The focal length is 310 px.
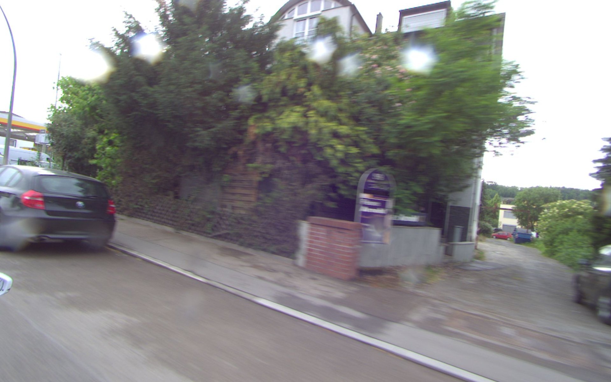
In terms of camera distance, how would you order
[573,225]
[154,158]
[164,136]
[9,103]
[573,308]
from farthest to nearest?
1. [573,225]
2. [9,103]
3. [154,158]
4. [164,136]
5. [573,308]

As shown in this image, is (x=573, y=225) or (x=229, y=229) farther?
(x=573, y=225)

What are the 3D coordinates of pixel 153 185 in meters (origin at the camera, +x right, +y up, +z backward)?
(-4.59, 0.40, -9.42)

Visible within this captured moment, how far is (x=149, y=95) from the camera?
694cm

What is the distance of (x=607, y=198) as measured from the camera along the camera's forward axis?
11.3 meters

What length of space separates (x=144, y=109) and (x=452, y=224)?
14.0 m

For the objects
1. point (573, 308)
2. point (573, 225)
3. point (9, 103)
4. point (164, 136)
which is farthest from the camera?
point (573, 225)

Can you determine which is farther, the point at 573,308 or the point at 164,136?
the point at 164,136

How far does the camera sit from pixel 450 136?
679 cm

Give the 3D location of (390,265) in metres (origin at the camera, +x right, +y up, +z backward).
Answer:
(2.47, -1.86, -9.21)

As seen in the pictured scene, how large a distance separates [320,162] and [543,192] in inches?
2854

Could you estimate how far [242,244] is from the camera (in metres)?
7.45

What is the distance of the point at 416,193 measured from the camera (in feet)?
27.2

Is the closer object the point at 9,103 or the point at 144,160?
the point at 144,160

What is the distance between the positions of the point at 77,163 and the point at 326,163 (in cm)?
1075

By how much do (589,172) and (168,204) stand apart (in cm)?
1488

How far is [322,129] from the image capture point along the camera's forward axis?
21.7 ft

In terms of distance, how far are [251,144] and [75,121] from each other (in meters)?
8.49

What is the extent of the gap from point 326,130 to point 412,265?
5984mm

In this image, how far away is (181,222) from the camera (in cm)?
865

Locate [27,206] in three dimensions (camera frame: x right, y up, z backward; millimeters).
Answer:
(-4457, -107, -5016)

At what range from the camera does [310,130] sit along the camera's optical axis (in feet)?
21.5

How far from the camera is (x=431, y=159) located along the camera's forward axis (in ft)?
24.8
